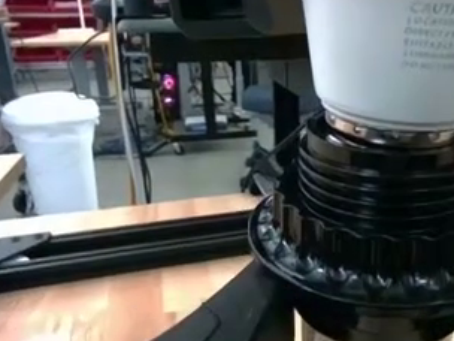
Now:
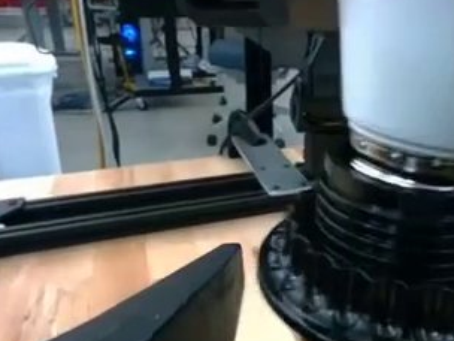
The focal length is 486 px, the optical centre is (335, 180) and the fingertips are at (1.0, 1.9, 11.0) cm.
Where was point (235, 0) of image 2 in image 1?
[225, 14]
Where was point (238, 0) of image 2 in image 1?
[228, 14]
